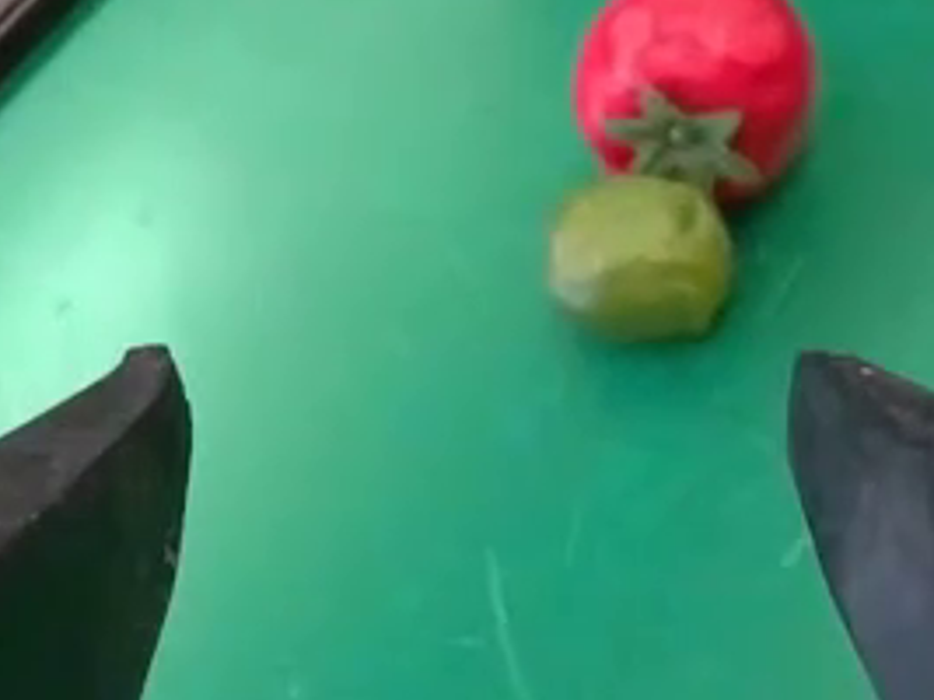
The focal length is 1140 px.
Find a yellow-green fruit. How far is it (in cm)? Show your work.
Position in the image: (641, 260)
Edges: (547, 259), (736, 259)
Size in the image = 736 - 547 = 189 px
True size ~ 5.0 cm
Depth = focal length * true size / size in the image = 1140 * 5.0 / 189 = 30.2 cm
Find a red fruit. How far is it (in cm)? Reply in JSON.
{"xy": [694, 75], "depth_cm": 29.8}
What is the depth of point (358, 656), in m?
0.303
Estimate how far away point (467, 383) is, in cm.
34.0
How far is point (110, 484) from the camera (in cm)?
8.2
